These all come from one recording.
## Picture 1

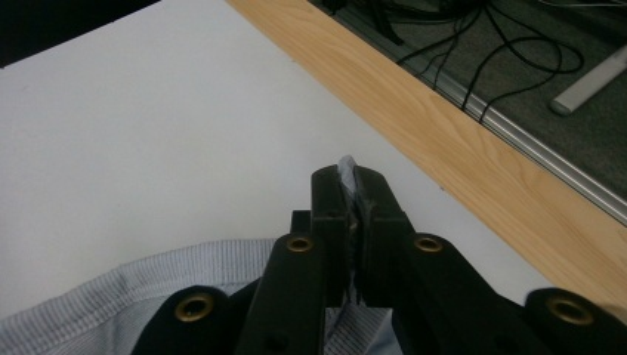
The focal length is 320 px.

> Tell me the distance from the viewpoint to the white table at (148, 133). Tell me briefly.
It's 30 centimetres away.
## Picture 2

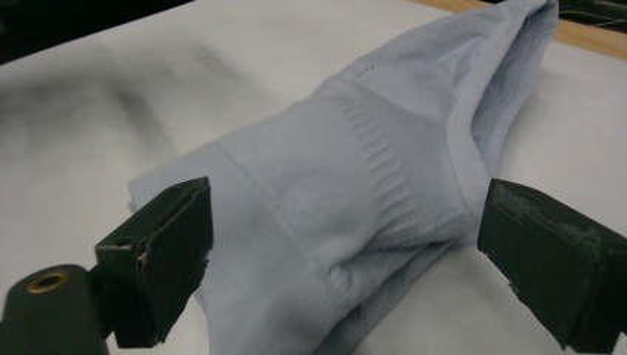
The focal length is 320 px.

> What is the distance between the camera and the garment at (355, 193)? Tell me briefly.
15 centimetres, roughly.
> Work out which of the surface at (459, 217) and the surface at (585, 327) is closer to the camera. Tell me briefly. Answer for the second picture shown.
The surface at (585, 327) is nearer.
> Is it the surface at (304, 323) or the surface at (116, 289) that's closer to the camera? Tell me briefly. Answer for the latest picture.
The surface at (116, 289) is in front.
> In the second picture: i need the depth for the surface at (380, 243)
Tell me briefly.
I'd say 15 centimetres.
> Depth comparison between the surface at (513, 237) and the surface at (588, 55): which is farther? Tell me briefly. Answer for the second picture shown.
The surface at (588, 55) is more distant.
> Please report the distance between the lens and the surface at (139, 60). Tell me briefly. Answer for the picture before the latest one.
Somewhere near 35 centimetres.
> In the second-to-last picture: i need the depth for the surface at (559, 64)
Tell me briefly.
125 centimetres.
